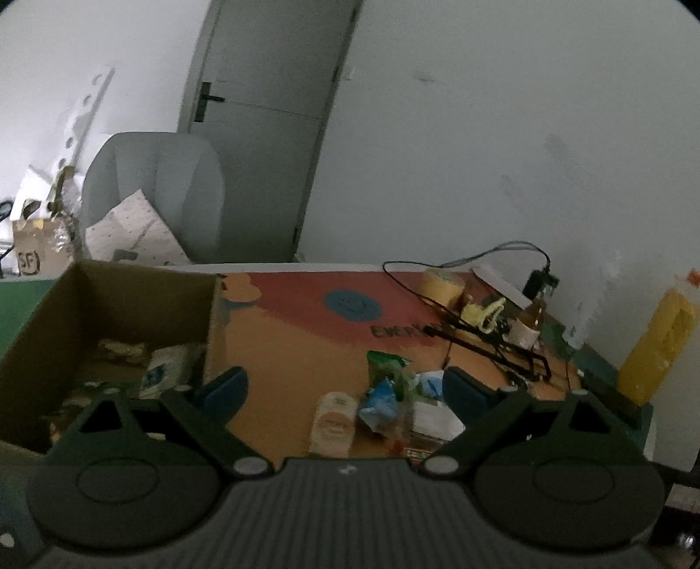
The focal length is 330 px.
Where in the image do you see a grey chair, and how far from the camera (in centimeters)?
(153, 197), 88.9 centimeters

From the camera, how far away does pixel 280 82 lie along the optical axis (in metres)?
1.60

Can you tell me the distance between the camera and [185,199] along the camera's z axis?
92.9cm

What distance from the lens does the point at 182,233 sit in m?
0.94

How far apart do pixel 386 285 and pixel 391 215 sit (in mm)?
825

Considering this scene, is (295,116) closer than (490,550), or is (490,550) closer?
(490,550)

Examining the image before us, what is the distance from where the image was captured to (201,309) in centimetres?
29.2

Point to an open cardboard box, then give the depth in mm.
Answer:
[131,280], 260 mm

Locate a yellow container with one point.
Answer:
[661,346]

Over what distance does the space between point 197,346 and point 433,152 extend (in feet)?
3.72

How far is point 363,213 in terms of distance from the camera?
1.56 meters

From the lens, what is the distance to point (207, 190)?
3.014ft

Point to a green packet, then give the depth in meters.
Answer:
(385, 363), 0.343 meters

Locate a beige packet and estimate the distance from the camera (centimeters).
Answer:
[335, 423], 27.6 centimeters

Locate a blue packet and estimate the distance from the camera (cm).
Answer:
(381, 396), 31.4 cm

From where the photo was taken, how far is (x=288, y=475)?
0.185 feet

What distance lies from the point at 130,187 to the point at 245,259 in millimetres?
1307

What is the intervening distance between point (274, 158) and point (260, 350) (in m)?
1.76

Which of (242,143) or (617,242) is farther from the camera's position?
(242,143)

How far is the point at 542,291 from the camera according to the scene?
49.0 centimetres

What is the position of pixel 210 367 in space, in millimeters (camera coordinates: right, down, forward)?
(-87, 48, 193)

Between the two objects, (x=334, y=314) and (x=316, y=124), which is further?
(x=316, y=124)

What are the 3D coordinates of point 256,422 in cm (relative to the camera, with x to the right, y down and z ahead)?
(-8.5, 12.1, 28.1)
